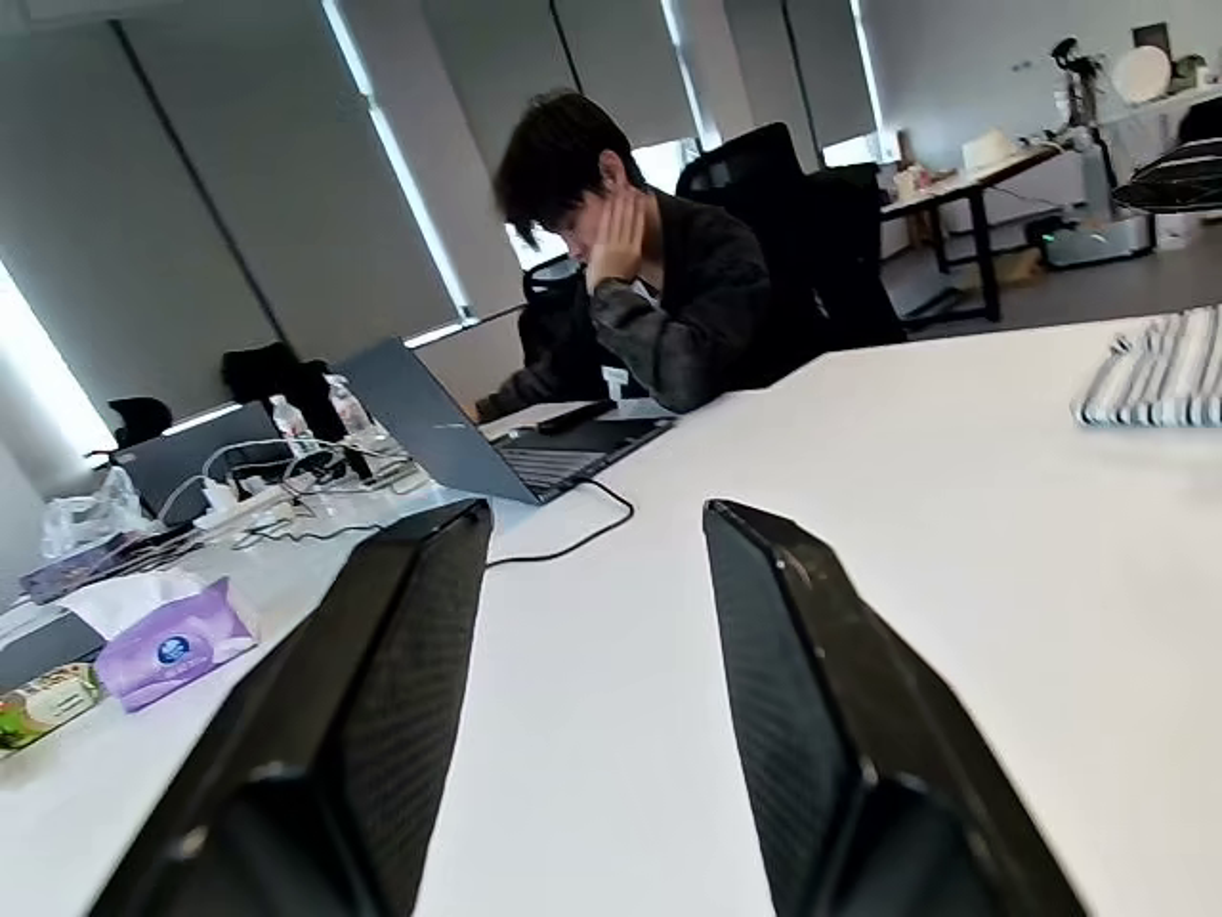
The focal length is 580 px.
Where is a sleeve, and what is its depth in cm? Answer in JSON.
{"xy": [680, 352], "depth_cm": 81.8}
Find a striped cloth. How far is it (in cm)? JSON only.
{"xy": [1159, 377], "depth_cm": 45.8}
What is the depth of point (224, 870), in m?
0.047
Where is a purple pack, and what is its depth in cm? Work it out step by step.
Location: (176, 644)
Edges: (154, 612), (191, 681)
Apparent span = √((191 - 154)² + (681 - 612)²) = 78 px
Physical span ≈ 7.3 cm
Depth = focal length × physical span / apparent span = 580 × 7.3 / 78 = 54.3 cm
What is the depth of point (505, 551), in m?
0.591
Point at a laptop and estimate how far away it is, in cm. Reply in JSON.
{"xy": [493, 476], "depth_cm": 69.2}
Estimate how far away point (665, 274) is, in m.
0.941
